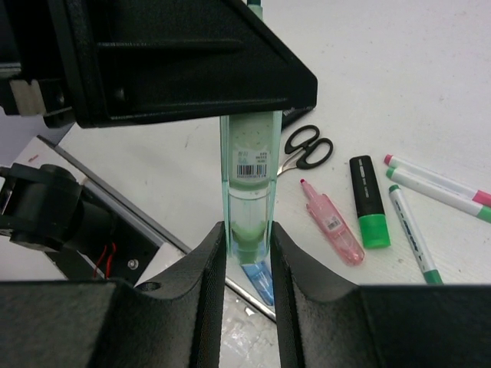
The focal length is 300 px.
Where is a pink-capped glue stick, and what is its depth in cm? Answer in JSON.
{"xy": [321, 208], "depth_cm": 33.3}
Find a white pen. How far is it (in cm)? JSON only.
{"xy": [413, 234], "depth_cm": 29.8}
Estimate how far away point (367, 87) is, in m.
0.388
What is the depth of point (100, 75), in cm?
8.8
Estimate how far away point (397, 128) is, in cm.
35.2
